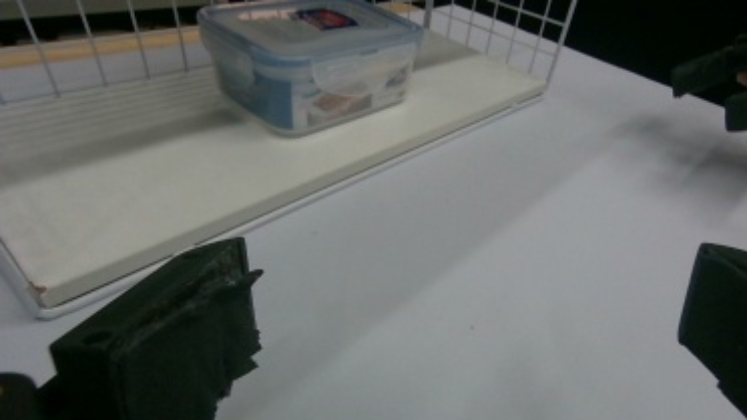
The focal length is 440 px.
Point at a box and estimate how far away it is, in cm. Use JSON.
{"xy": [312, 55], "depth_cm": 23.3}
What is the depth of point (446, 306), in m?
0.20
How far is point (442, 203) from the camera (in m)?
0.26
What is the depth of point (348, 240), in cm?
22.4
